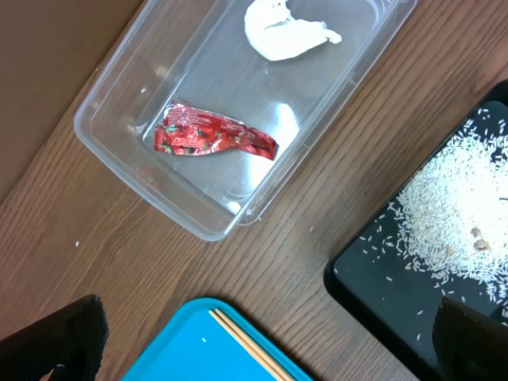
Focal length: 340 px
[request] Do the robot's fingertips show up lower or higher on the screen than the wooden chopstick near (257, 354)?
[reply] Higher
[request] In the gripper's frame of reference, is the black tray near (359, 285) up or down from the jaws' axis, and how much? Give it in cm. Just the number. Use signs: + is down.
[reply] 17.5
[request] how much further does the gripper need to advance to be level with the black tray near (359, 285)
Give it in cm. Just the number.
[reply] 22.1
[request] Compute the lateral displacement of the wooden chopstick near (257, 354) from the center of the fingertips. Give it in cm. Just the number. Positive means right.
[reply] -1.3
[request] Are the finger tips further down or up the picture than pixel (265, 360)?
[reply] Up
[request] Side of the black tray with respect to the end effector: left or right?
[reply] right
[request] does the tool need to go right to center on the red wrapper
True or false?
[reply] False
